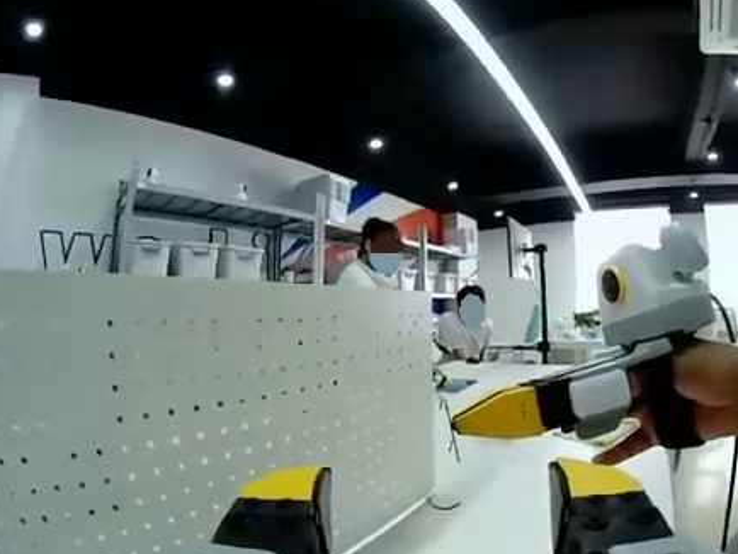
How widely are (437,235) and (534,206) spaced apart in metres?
1.781

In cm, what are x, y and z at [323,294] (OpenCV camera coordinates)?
(-5.2, 2.0, 41.3)

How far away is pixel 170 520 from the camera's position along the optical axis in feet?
0.774

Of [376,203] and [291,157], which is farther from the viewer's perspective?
[376,203]

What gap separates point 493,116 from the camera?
3224mm

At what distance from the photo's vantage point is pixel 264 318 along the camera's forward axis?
0.350 meters

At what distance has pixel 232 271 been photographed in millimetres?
2208

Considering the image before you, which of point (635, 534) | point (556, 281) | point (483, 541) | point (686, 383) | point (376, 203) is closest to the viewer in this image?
point (635, 534)

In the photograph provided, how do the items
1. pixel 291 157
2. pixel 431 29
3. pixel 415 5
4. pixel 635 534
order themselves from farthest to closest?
pixel 291 157 > pixel 431 29 > pixel 415 5 > pixel 635 534

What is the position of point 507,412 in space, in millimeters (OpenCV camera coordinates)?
(71, 71, 168)

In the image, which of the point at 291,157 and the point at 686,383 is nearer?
the point at 686,383

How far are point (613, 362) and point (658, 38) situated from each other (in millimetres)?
3028

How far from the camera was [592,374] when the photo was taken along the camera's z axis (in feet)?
0.502

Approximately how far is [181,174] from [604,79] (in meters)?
3.584

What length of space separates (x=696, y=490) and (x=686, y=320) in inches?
94.14

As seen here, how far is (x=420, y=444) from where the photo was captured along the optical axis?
1.764 feet

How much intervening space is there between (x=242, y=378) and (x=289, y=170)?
3.311 m

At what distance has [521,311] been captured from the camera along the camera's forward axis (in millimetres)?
2048

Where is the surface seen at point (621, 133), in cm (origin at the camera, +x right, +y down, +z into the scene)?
(273.2, -170.0, 307.2)

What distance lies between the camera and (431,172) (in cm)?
466.6

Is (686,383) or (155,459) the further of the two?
(155,459)

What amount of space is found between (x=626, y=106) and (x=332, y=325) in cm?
373.6

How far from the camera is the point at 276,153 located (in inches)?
127.99
